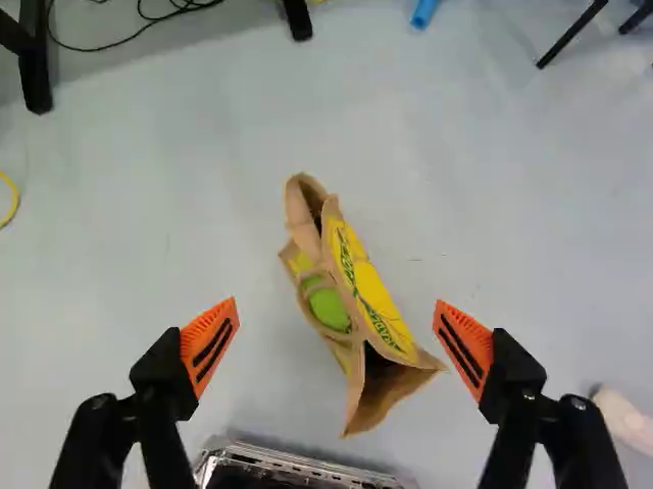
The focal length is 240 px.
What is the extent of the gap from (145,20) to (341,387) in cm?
135.7

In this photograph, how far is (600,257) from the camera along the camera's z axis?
0.768 m

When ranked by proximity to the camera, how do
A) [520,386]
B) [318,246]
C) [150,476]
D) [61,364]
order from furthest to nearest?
[61,364] > [318,246] > [520,386] > [150,476]

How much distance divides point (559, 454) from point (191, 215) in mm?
860

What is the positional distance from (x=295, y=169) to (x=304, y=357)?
0.568 m

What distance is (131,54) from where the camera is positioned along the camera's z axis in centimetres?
77.9

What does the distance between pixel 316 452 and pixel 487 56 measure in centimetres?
137.6

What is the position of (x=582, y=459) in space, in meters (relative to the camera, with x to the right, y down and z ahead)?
(0.085, 0.072, 0.080)

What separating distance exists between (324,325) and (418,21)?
3.367 ft

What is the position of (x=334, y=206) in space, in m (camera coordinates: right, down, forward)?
(-0.005, -0.094, 0.478)

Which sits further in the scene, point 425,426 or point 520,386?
point 425,426

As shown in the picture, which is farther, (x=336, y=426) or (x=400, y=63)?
(x=400, y=63)

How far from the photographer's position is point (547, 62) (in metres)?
0.805

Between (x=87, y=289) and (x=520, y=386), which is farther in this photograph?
(x=87, y=289)

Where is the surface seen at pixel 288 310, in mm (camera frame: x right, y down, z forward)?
(-143, 165, 723)

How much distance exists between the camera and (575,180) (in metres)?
0.790

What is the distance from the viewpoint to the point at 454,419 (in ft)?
2.314

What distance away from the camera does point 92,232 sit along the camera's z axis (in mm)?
723

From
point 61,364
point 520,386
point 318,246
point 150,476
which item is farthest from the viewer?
point 61,364

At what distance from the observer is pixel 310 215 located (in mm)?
481

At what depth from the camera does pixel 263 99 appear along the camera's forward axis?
78.0 centimetres

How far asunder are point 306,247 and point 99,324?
72.5 cm

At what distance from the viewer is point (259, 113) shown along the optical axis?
77.5cm
